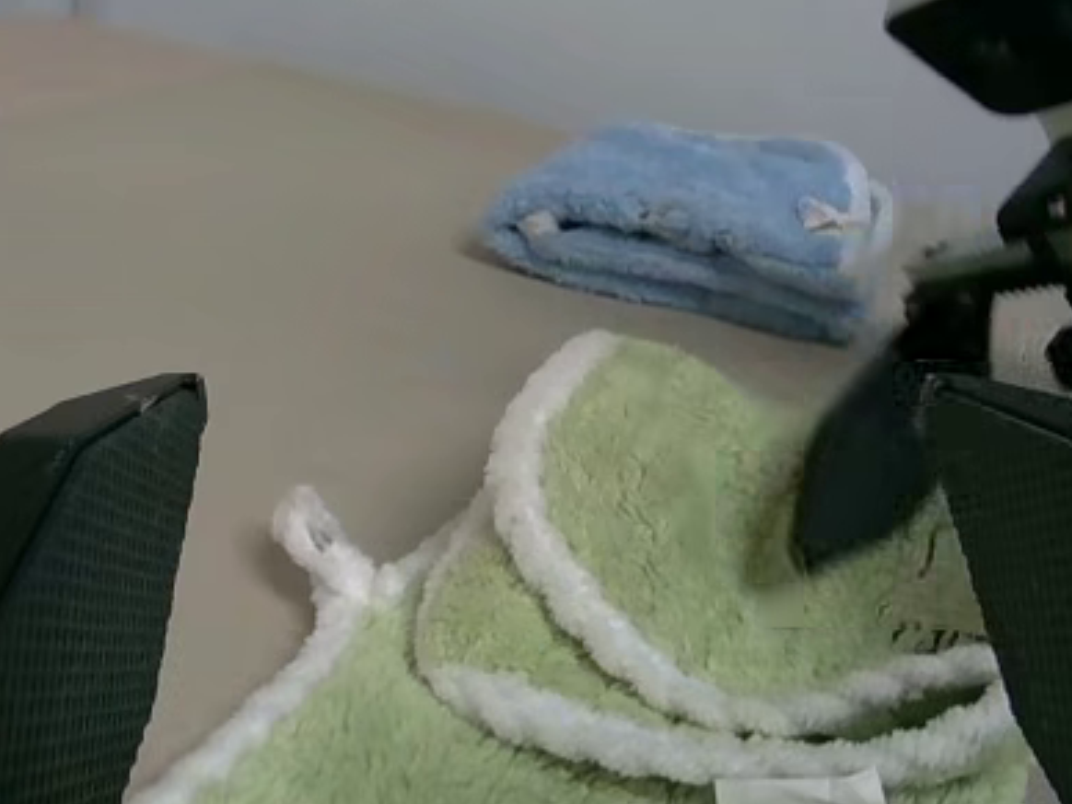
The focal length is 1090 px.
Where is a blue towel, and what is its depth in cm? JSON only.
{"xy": [686, 219], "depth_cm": 37.3}
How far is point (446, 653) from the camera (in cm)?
17.5
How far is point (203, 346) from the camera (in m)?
0.297
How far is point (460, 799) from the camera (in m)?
0.153
